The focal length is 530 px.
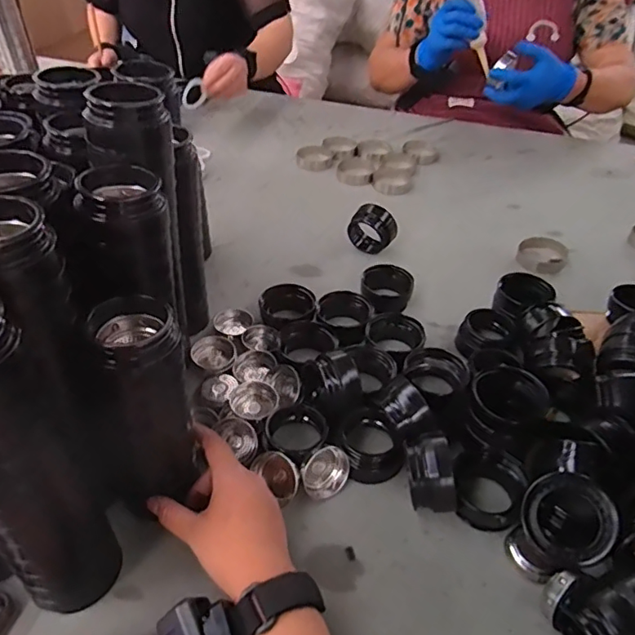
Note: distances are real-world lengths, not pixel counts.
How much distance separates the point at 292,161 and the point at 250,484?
694mm

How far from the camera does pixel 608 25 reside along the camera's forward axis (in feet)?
3.411

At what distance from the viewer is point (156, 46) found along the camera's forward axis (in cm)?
127.9

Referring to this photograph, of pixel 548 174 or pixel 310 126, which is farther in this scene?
pixel 310 126

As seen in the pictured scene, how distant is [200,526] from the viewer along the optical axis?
0.382 meters

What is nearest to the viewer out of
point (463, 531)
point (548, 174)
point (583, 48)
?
point (463, 531)

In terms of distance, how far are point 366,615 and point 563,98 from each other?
96.7 centimetres

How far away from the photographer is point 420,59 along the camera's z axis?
1030 millimetres

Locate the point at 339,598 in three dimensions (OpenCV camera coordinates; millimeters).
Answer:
(16, 210, 396)

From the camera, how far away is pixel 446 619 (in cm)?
38.7

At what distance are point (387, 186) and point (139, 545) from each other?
672mm

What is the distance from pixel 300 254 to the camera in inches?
29.30

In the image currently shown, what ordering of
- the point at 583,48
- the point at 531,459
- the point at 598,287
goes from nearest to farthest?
the point at 531,459 → the point at 598,287 → the point at 583,48

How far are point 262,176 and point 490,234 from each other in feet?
1.283

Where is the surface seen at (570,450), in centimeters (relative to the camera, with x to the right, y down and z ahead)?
(20.7, 10.9, 43.5)

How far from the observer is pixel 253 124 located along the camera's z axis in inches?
42.57

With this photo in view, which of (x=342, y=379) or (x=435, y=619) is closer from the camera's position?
(x=435, y=619)

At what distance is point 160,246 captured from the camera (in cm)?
40.1

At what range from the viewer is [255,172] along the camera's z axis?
0.924m

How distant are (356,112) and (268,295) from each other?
0.668m

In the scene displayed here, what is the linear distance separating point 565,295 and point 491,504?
33.2 cm

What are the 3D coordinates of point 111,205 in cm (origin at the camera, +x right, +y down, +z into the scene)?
(-14.3, -7.8, 36.8)

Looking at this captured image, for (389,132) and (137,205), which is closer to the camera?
(137,205)
